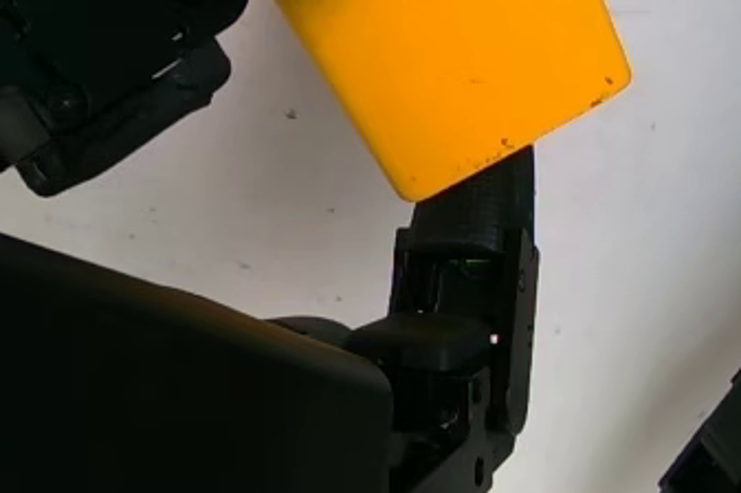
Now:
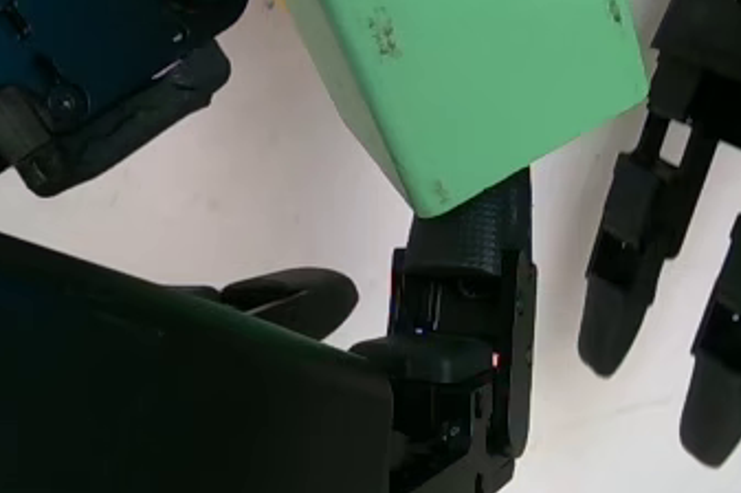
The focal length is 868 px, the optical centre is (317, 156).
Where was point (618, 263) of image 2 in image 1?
[705, 484]
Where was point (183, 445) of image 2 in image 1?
on the gripper
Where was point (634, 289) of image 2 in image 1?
out of view
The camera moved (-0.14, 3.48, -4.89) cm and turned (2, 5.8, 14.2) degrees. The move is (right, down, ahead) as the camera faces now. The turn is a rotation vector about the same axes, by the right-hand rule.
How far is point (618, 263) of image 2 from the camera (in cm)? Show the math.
Match in image 1: (705, 484)
Lens distortion: small
With the camera's turn undone = (705, 484) rotated by (-2, -5.8, -14.2) degrees = (677, 412)
Parallax in y = 412 - 263 = 149 px
Pixels from centre = 412 - 156 = 256 px
Depth = (focal length * move down - pixels from centre * move ahead) / parallax = (868 * 3.48 - 256 * (-4.89)) / 149 = (3020.64 - (-1251.84)) / 149 = 4272.48 / 149 = 28.7 cm
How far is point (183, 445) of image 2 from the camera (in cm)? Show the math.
Match in image 1: it moves with the camera, so can't triangulate
Depth by eye: about 7.0 cm
